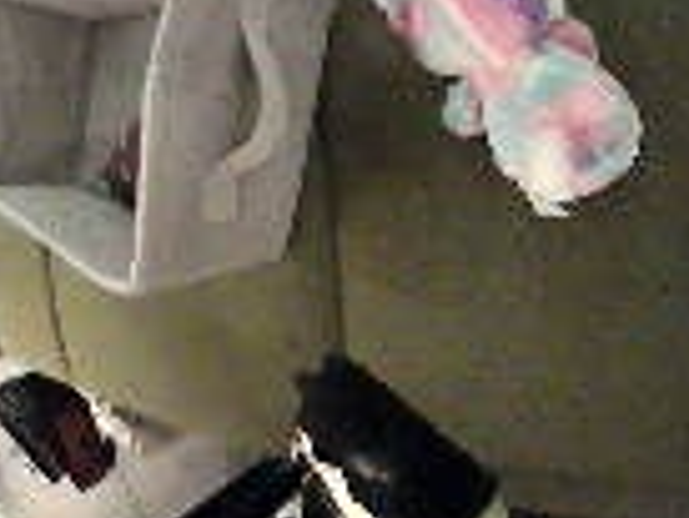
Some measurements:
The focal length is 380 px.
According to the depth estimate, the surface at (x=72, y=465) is 93.6 cm from the camera.
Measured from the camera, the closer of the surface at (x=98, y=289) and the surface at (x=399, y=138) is the surface at (x=399, y=138).
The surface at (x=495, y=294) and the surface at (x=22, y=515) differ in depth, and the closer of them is the surface at (x=495, y=294).
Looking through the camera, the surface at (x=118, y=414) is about 126.7 cm away.
